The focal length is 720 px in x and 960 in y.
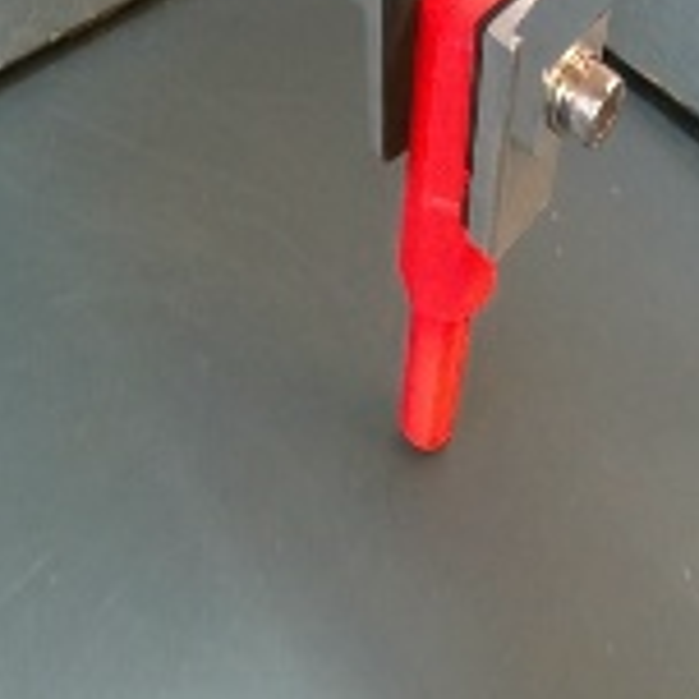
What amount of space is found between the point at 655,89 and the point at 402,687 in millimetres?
197

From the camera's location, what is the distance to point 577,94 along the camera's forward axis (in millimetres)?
107

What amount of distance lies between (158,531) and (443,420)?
3.11 inches

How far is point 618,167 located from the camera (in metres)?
0.256

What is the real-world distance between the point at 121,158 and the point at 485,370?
0.141 meters

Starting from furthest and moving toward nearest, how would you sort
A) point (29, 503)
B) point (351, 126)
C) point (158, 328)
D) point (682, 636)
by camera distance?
point (351, 126) > point (158, 328) > point (29, 503) > point (682, 636)

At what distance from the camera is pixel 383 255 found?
23.9 cm

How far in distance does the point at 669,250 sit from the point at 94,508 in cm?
19.1

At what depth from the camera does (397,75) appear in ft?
0.462

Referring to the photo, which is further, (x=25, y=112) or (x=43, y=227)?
(x=25, y=112)

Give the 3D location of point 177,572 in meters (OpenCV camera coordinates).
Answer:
(-0.044, 0.043, 0.192)

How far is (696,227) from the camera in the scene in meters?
0.243

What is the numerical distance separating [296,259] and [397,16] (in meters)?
0.111

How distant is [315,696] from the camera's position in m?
0.177

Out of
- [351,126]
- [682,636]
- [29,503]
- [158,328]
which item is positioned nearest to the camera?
[682,636]

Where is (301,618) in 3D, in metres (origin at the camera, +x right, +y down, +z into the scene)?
(-0.012, 0.051, 0.186)

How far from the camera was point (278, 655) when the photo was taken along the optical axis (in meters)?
0.182

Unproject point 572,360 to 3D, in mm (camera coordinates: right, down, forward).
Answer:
(69, 3, 219)

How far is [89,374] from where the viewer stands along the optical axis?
220mm

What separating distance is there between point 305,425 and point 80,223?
0.322 ft

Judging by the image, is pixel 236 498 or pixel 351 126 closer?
pixel 236 498

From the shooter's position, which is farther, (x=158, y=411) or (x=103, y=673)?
(x=158, y=411)

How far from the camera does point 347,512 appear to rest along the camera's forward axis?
0.651 ft
